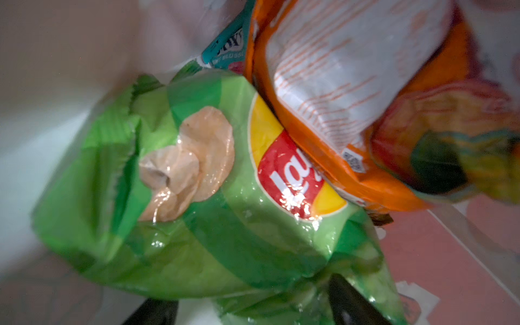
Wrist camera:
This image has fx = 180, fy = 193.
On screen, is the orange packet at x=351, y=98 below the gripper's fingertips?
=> No.
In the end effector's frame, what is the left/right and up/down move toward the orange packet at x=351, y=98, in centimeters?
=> Right 3.7 centimeters, up 8.2 centimeters.
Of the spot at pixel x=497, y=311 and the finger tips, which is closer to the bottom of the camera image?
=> The spot at pixel x=497, y=311.
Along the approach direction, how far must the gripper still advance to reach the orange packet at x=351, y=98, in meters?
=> 0.009 meters.
